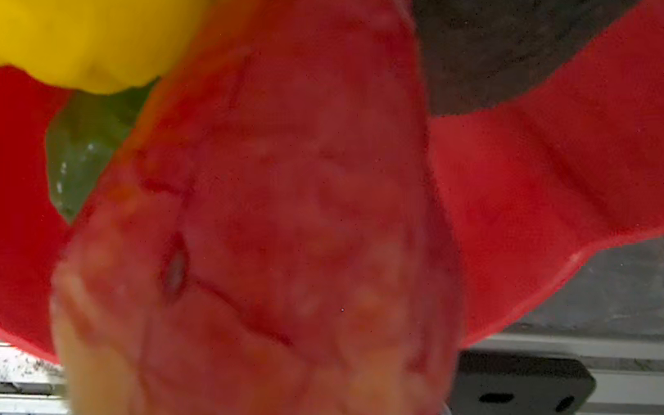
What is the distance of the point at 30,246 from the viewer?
12.1 centimetres

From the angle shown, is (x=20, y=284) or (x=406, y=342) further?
(x=20, y=284)

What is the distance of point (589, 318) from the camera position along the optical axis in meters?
0.279

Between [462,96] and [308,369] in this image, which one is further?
[462,96]

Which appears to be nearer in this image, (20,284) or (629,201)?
(20,284)

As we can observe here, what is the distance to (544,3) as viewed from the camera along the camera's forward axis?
110mm

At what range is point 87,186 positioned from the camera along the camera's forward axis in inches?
3.99

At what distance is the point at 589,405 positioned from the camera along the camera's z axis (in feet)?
1.060

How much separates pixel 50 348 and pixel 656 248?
0.231 metres

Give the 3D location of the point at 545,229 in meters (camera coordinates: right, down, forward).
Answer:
(0.050, 0.004, 0.165)

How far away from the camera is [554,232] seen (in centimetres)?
16.5

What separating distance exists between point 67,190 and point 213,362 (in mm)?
63

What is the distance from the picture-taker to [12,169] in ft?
0.384

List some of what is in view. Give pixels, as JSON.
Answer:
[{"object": "red strawberry", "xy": [262, 308]}]

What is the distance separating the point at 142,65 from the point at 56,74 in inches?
0.53

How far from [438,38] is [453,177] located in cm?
7.0

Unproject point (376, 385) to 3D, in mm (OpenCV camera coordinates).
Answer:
(4, 18, 65)

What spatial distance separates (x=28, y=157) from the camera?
12.0 cm
